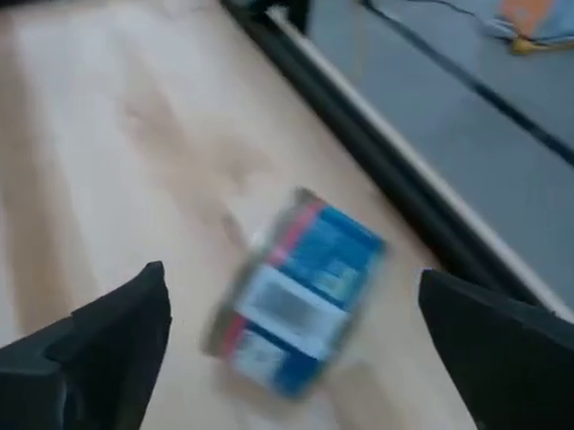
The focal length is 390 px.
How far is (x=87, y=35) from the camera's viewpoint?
34.1cm

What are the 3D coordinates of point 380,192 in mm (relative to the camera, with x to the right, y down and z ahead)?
(61, -14, 258)

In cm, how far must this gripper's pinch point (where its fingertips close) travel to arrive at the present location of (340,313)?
2.7

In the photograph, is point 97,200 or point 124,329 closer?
point 124,329

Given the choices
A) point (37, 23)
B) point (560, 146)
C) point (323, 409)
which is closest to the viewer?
point (323, 409)

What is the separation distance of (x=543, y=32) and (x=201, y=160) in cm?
219.1

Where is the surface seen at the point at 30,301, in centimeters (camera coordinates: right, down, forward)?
(-14.0, 4.7, 20.1)

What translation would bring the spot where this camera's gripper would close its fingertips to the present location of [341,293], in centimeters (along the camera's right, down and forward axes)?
(1.4, 0.7, 2.1)

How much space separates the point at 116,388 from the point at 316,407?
0.14m

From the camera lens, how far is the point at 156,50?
1.092 ft

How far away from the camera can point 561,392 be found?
2.52 inches

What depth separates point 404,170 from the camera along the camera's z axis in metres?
0.25

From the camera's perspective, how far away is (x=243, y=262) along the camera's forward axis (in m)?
0.22

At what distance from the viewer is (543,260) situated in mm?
1247

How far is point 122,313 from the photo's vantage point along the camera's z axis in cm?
7.3

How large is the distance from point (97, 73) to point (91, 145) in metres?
0.08

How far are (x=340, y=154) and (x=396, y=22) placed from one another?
204.1 cm

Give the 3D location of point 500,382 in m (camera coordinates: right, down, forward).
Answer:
(0.041, 0.033, 0.077)

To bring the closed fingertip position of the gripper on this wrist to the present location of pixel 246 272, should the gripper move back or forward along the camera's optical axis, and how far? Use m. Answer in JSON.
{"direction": "forward", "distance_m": 0.023}

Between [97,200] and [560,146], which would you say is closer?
[97,200]

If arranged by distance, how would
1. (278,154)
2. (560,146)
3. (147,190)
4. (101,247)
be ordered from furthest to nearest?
(560,146), (278,154), (147,190), (101,247)

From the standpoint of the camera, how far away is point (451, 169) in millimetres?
1451

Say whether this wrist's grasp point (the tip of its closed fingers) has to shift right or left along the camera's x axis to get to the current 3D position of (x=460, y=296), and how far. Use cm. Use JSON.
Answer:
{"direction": "right", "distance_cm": 3.5}

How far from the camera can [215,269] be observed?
220mm

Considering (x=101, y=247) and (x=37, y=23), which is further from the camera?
(x=37, y=23)

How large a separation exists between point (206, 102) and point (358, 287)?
0.717 feet

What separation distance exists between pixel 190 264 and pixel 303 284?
0.11 m
